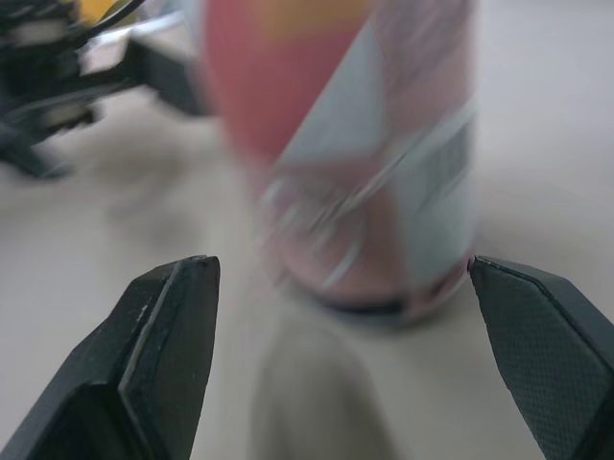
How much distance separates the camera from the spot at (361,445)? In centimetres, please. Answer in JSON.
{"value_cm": 9.6}

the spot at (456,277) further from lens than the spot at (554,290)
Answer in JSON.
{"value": true}

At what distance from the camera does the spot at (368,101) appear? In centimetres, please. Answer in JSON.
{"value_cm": 7.2}

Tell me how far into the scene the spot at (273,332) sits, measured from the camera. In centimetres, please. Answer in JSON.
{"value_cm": 12.7}

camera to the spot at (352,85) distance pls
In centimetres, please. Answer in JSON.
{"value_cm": 7.1}

